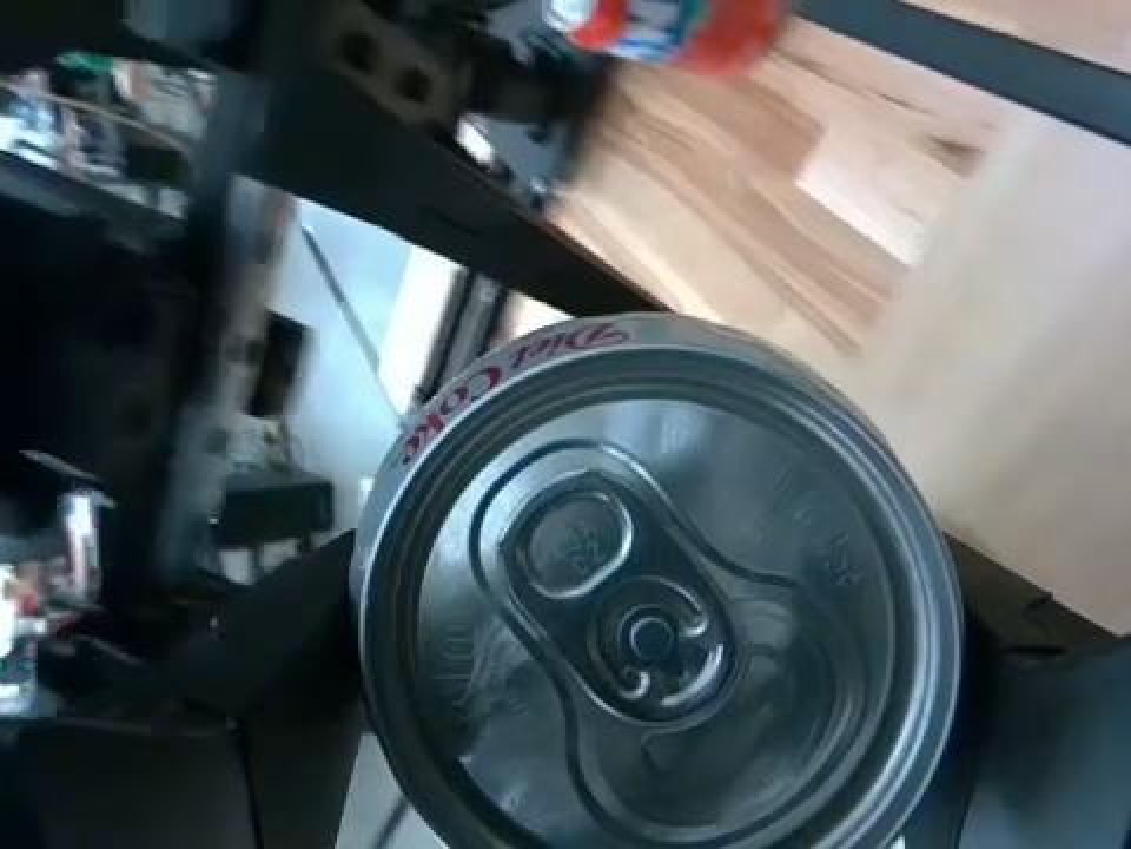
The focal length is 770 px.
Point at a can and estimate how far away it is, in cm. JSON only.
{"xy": [656, 588], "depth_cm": 7.2}
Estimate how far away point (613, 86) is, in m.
0.541
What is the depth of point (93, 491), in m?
0.142
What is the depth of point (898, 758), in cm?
6.9
